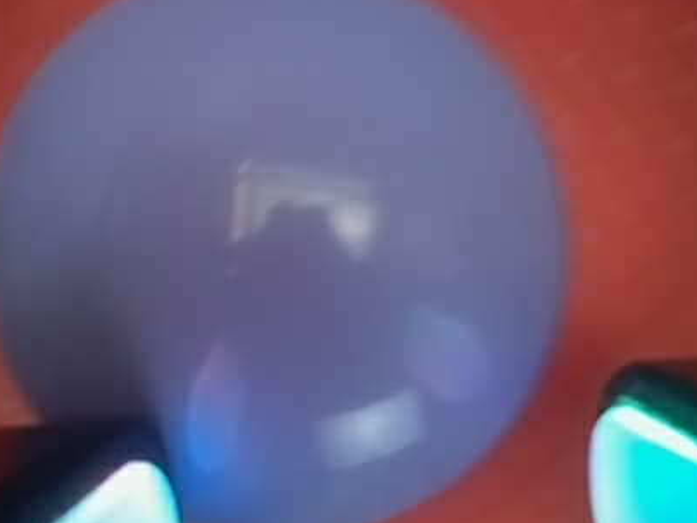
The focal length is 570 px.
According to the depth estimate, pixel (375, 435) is 10 cm from the camera.
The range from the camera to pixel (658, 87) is 11 cm.
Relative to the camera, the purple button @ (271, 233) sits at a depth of 10 cm.
